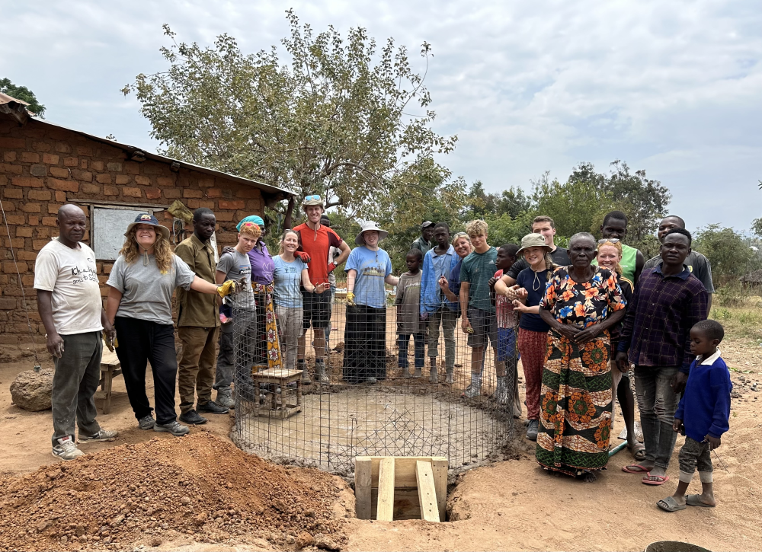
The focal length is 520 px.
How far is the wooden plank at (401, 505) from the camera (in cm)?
402.7
